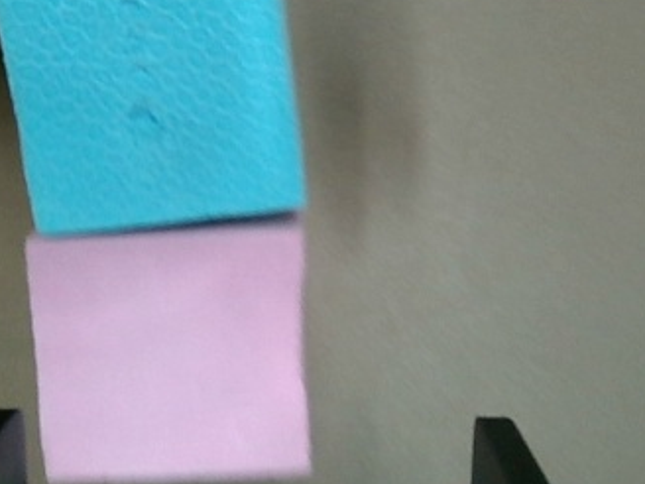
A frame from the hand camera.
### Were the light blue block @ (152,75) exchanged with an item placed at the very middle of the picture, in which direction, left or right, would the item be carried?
left

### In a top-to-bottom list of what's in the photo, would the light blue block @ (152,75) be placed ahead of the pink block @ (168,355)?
yes

